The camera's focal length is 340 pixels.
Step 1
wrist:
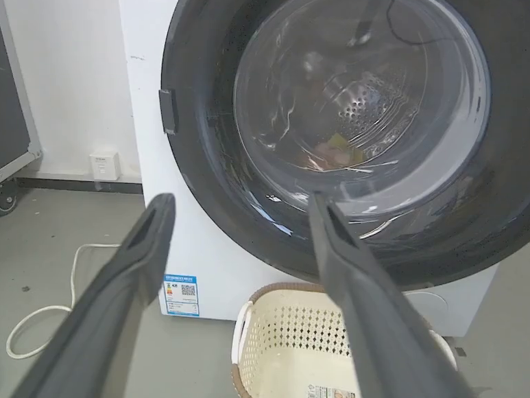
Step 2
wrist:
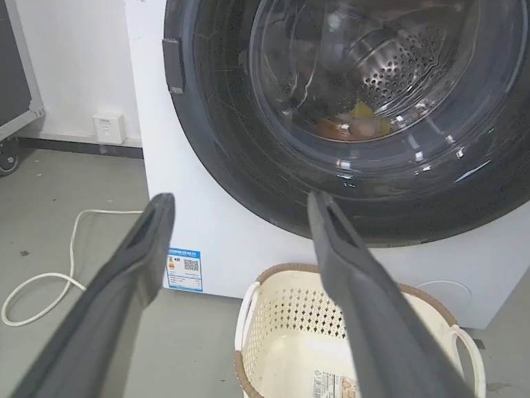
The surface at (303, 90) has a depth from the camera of 45.5 centimeters.
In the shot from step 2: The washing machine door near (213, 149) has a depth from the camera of 44.3 centimeters.
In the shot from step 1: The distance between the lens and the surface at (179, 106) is 45.7 centimeters.
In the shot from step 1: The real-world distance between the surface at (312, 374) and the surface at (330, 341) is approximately 6.7 centimeters.
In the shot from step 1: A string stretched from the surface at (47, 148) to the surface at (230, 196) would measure 99.4 centimeters.
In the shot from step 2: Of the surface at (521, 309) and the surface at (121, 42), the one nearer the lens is the surface at (521, 309).
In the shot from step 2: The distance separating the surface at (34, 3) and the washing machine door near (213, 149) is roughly 91.7 centimeters.
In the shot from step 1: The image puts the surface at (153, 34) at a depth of 43.7 centimeters.
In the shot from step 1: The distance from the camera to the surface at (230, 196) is 51.7 centimeters.
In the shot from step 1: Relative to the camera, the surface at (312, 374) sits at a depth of 64.0 centimeters.
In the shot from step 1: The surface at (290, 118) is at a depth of 52.1 centimeters.
